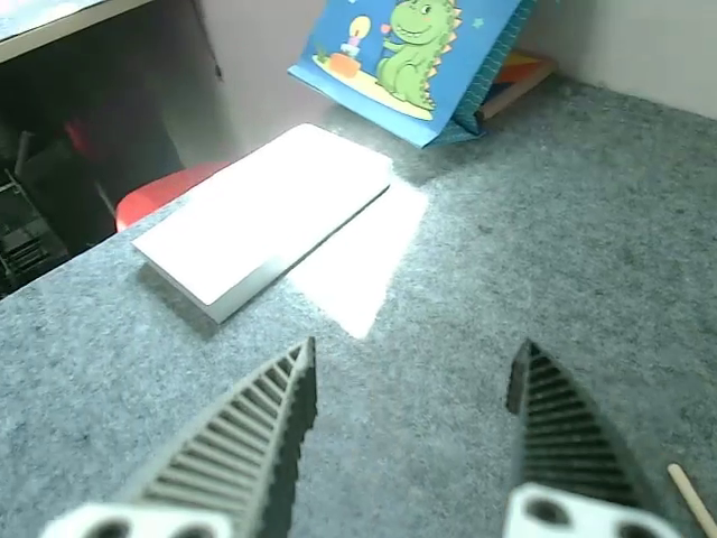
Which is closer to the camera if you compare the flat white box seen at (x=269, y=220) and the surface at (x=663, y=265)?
surface at (x=663, y=265)
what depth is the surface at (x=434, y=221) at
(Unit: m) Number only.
0.385
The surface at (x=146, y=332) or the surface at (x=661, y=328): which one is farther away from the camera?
surface at (x=146, y=332)
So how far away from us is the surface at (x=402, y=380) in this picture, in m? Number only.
0.296
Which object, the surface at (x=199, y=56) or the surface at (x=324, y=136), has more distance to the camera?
surface at (x=199, y=56)
